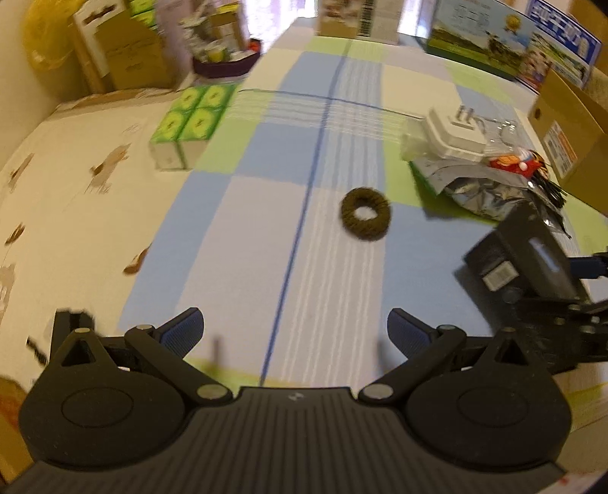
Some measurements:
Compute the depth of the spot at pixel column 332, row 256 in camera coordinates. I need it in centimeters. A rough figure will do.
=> 22
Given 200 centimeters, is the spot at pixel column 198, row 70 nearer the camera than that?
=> Yes
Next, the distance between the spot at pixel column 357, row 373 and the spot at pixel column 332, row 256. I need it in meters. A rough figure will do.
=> 0.09
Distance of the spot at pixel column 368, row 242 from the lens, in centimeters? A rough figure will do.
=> 23
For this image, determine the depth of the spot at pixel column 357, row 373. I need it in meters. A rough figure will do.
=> 0.18
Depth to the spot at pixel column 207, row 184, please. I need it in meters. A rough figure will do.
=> 0.26
